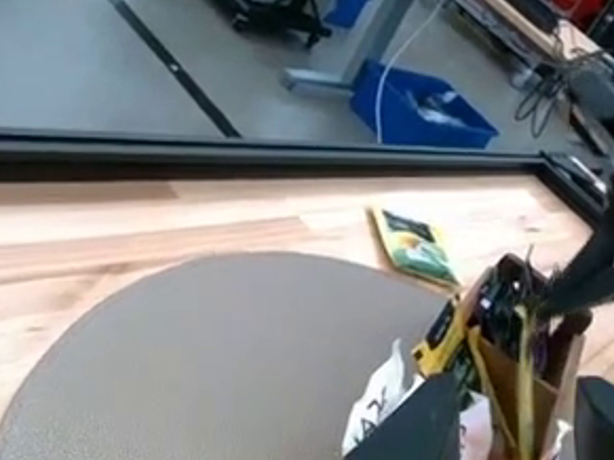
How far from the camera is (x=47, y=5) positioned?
8.245 ft

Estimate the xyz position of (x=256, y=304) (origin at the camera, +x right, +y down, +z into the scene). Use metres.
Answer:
(-0.025, 0.041, 0.380)

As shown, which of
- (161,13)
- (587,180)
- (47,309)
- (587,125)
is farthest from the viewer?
(161,13)

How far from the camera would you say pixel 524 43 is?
215.5 cm

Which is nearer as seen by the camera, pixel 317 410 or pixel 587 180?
pixel 317 410

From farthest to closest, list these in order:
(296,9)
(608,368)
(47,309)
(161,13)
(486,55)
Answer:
(486,55) → (296,9) → (161,13) → (608,368) → (47,309)

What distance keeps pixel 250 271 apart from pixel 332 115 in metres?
2.554

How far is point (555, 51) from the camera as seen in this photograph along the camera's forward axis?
6.750ft

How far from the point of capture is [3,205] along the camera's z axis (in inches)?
14.30

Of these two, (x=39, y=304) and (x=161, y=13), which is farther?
(x=161, y=13)

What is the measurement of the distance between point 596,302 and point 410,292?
0.506 feet

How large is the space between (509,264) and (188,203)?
0.192 meters

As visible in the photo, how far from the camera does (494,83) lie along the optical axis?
3.822 metres

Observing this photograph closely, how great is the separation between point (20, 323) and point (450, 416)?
0.855 ft

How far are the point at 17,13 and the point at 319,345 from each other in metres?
2.294

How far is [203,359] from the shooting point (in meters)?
0.332

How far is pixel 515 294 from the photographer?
0.370 m

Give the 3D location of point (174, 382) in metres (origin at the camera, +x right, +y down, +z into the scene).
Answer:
(-0.056, 0.068, 0.315)

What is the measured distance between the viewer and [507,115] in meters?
3.488

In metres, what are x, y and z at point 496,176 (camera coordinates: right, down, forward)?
(0.202, -0.058, 0.713)

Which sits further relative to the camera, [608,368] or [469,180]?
[469,180]

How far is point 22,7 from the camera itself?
2.419 m

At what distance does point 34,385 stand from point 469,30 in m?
4.461
